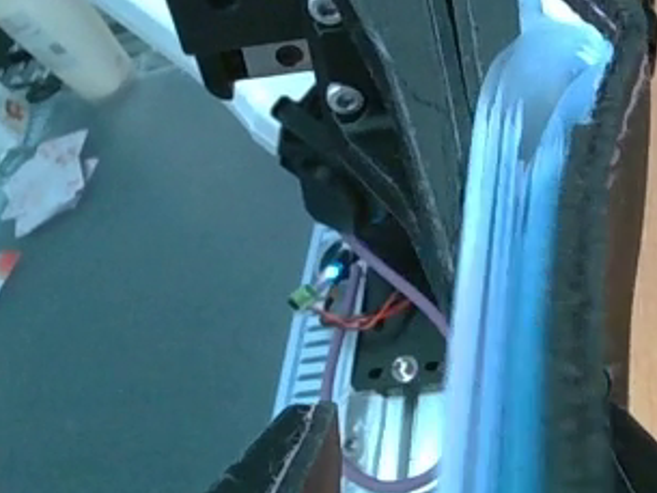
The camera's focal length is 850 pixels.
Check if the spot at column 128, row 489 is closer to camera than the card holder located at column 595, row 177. Nope
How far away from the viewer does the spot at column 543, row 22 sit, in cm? Around 10 cm
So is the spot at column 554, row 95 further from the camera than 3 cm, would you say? Yep
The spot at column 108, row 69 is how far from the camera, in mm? Around 806 mm
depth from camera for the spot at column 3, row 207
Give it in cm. Around 79 cm
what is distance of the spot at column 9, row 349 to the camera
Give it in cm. Around 67 cm
